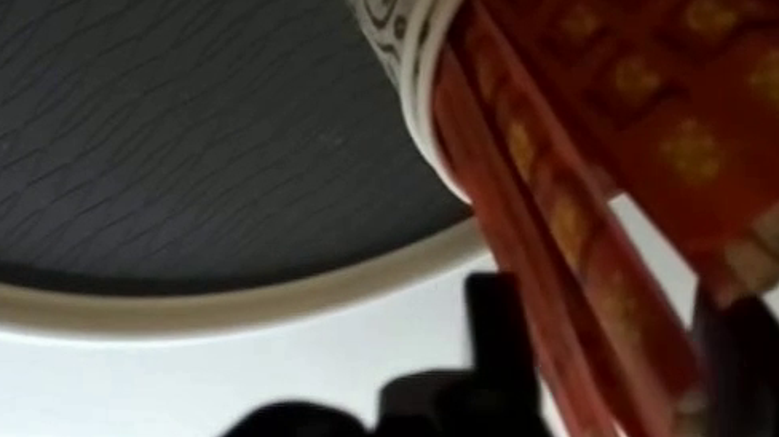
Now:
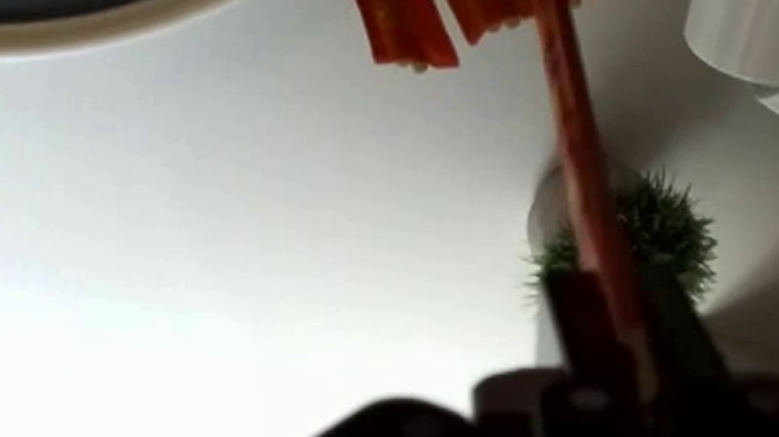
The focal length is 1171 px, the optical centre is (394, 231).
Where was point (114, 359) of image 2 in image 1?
out of view
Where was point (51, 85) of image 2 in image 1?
[332, 333]
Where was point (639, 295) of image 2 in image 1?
on the gripper
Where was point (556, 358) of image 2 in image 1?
on the gripper
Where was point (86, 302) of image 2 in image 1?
out of view
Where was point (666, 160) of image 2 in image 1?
out of view
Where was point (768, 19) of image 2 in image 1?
out of view
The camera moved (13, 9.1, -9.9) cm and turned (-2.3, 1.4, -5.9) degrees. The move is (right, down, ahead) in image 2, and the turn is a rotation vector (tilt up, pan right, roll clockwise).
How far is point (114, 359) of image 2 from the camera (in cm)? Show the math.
In image 1: out of view, so can't triangulate
Depth ≈ 73.7 cm
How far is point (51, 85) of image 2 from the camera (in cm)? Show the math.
In image 1: (332, 333)
Lens distortion: small
Corrected for the turn = (332, 333) rotated by (2.3, -1.4, 5.9) degrees = (296, 278)
Shift in x = 296 - 51 = 245 px
Pixels from centre = 296 - 394 = -98 px
Depth = (focal length · move right - pixels from centre · move ahead) / shift = (1171 · 13 - (-98) · (-9.9)) / 245 = (15223 - 970.2) / 245 = 14252.8 / 245 = 58.2 cm
